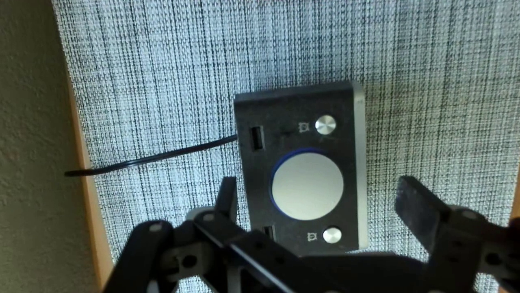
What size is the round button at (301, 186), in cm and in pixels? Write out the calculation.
Actual size ≈ 3.8 cm
Edges: (271, 186), (343, 186)
Size in the image = 343 − 271 = 72 px
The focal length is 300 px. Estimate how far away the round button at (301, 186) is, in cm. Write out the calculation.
Depth = focal length × actual size ÷ size in the image = 300 × 3.8 ÷ 72 = 15.8 cm
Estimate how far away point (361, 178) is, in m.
0.158
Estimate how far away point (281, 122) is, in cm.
15.0
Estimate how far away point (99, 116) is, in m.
0.211
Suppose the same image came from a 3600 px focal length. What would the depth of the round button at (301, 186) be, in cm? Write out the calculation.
Depth = focal length × actual size ÷ size in the image = 3600 × 3.8 ÷ 72 = 190.0 cm
